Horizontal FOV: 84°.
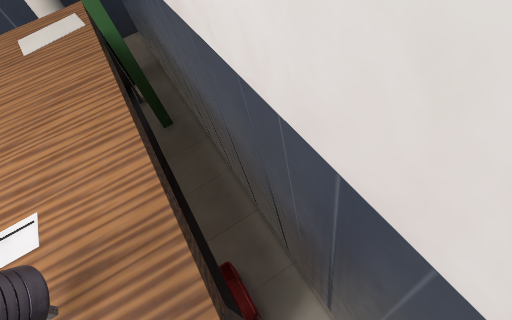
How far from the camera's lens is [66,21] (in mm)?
1889

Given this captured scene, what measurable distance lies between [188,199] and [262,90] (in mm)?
1531

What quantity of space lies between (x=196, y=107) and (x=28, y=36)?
3.802 feet

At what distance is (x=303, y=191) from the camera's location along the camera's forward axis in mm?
699

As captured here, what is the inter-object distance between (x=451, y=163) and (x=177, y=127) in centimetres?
236.1

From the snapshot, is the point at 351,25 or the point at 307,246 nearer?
the point at 351,25

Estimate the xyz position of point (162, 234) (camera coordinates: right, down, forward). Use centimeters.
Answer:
(-26.6, 21.2, 80.8)

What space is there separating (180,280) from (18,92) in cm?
141.5

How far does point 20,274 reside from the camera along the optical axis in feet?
1.25

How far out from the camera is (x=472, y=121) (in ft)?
0.67

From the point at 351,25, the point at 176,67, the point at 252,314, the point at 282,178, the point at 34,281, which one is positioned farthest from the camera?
the point at 176,67

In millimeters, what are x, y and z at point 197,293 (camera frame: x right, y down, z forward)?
(-143, 325, 693)

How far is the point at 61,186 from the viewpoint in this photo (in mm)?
996

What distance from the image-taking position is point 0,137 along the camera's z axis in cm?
124.5

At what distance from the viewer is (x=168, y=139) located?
2.36 m

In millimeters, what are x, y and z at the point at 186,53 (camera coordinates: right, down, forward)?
(-287, -440, 1176)

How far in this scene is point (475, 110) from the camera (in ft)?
0.65

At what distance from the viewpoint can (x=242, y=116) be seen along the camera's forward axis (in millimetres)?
863

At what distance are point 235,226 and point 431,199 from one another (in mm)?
1568

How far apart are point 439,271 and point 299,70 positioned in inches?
12.22

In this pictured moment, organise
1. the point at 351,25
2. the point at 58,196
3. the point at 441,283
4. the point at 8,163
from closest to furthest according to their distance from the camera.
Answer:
the point at 351,25 < the point at 441,283 < the point at 58,196 < the point at 8,163

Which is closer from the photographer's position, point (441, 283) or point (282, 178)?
point (441, 283)

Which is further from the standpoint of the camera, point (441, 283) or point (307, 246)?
point (307, 246)
